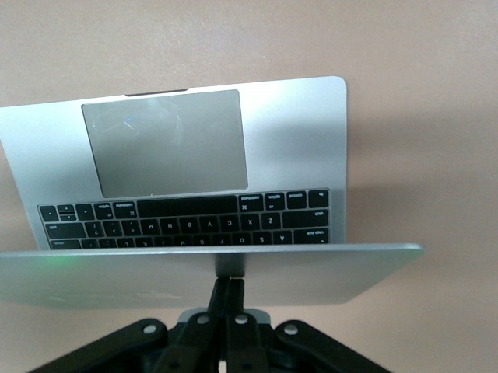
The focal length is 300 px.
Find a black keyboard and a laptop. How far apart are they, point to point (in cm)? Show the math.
Black keyboard: pixel (292, 217), depth ≈ 27.1 cm
Laptop: pixel (232, 165), depth ≈ 26.0 cm
Difference in the image plane ≈ 7.1 cm
Depth difference = 27.1 - 26.0 = 1.1 cm
Distance = √(difference in the image plane² + depth difference²) = √(7.1² + 1.1²) = 7.2 cm
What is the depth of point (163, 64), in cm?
24.6
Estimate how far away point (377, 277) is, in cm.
15.9
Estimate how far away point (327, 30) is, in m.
0.230
